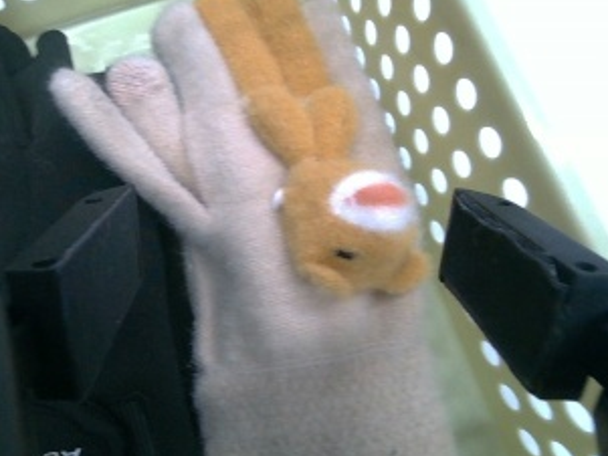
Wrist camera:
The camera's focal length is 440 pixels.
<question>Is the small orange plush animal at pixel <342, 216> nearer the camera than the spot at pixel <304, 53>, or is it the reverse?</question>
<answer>small orange plush animal at pixel <342, 216></answer>
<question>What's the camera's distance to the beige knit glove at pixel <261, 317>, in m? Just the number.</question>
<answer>0.130</answer>
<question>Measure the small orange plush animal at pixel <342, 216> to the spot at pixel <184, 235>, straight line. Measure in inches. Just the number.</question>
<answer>2.1</answer>
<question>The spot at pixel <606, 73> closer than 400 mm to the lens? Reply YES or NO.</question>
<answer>YES</answer>
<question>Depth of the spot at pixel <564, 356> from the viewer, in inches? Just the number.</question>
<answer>3.1</answer>
